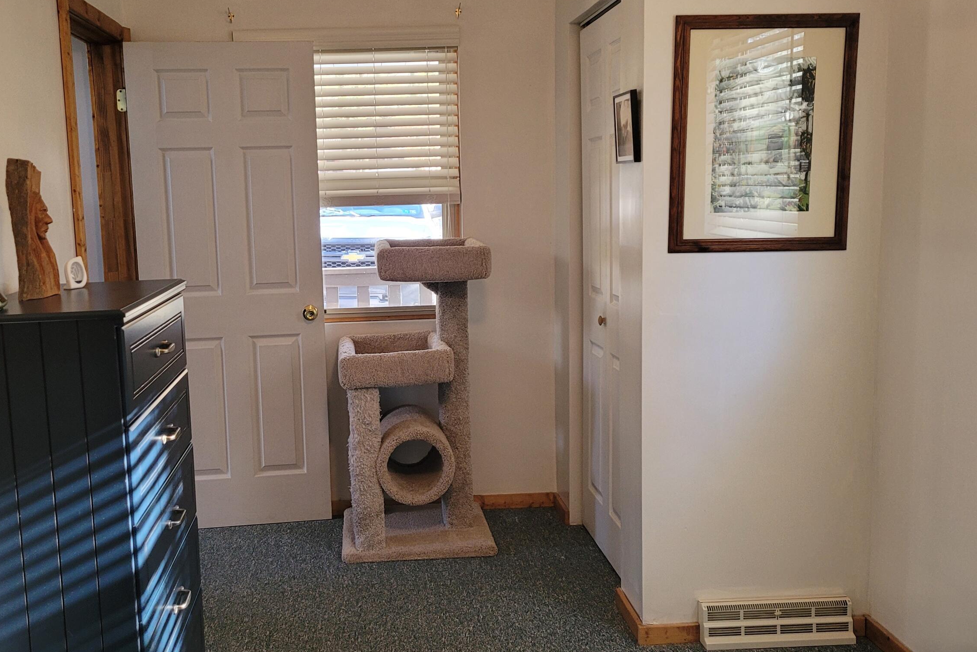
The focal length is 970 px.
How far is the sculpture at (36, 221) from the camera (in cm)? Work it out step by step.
Edges: (24, 159), (40, 298)
True size: about 32.6 cm
Apparent size = sqrt((40 - 24)^2 + (298 - 159)^2) = 140 px
Distance = focal length * true size / apparent size = 970 * 32.6 / 140 = 225.9 cm
